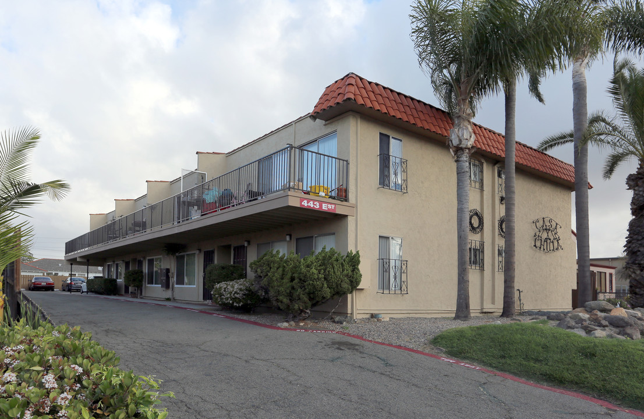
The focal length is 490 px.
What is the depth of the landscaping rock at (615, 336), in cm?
882.0
